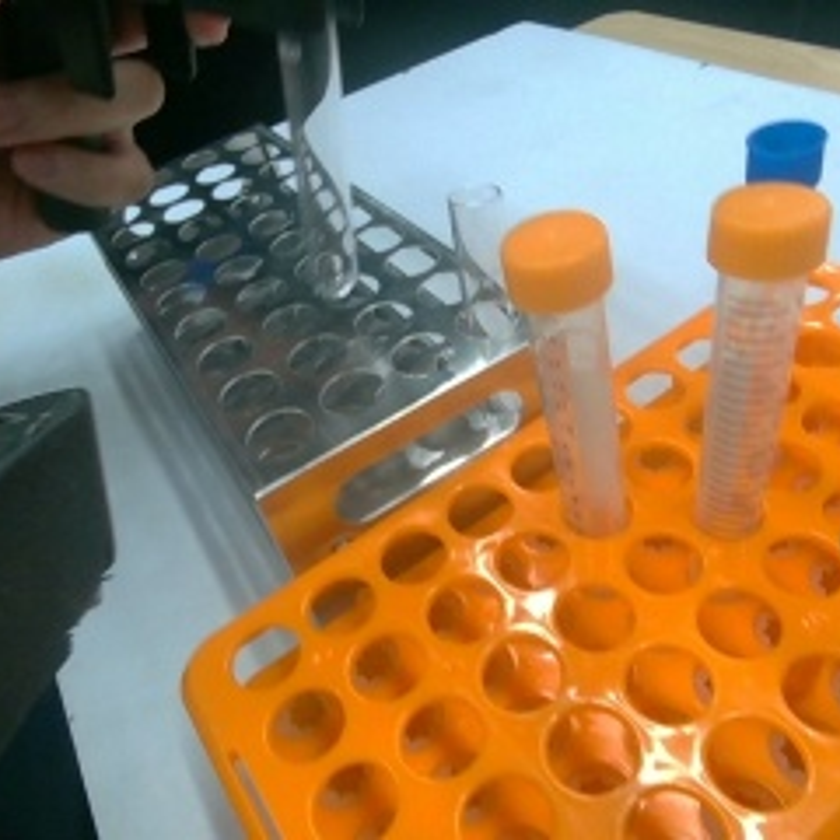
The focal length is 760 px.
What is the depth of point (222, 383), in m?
0.231
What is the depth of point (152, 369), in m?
0.372
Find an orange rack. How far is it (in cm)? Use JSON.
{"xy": [509, 677], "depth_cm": 17.6}
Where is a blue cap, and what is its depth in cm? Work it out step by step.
Pixel: (785, 145)
Edges: (750, 147), (819, 155)
Apparent size = sqrt((819 - 750)^2 + (155 - 147)^2) = 69 px
Actual size ≈ 1.4 cm
Depth = focal length * actual size / apparent size = 760 * 1.4 / 69 = 15.4 cm
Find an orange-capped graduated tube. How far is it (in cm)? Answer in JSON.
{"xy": [554, 250], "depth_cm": 14.2}
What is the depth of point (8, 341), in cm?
42.0
